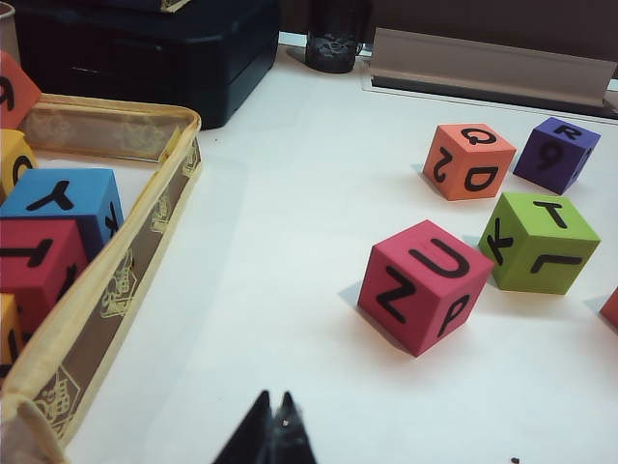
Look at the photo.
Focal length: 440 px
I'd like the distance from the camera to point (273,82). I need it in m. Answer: 0.572
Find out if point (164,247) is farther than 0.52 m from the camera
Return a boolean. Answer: false
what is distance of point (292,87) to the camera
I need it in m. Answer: 0.565
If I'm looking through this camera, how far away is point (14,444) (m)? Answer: 0.173
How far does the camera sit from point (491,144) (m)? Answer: 0.382
